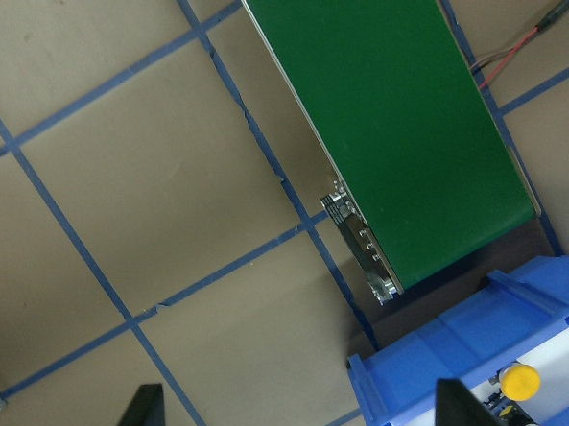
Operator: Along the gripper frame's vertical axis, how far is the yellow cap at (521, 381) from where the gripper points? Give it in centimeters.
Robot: 12.1 down
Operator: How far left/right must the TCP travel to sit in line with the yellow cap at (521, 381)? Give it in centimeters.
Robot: 24.0 to the right
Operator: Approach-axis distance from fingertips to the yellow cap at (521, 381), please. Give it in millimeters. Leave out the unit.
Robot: 266
